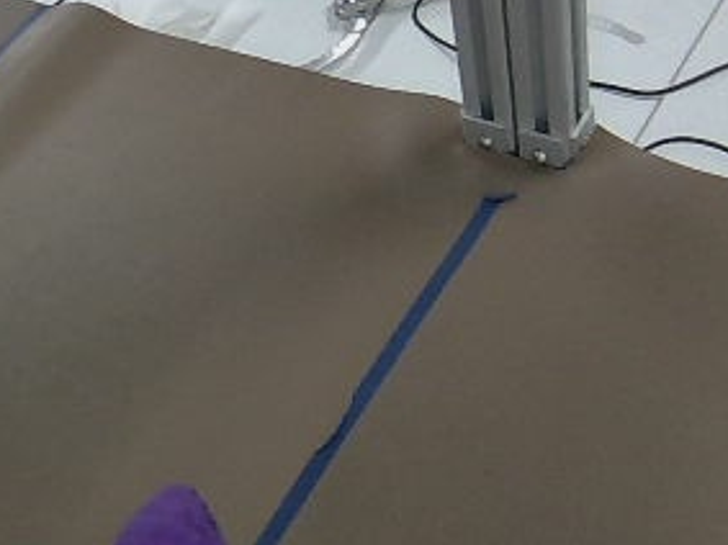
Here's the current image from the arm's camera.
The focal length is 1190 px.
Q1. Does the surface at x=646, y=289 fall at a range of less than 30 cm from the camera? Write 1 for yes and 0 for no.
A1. 0

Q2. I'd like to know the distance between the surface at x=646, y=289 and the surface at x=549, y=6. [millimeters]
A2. 148 mm

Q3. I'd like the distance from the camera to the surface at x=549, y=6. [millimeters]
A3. 595 mm

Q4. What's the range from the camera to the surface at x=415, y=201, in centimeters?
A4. 68 cm

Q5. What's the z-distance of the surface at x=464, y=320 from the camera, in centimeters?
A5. 62 cm

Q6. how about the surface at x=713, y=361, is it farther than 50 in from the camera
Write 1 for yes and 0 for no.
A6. 0

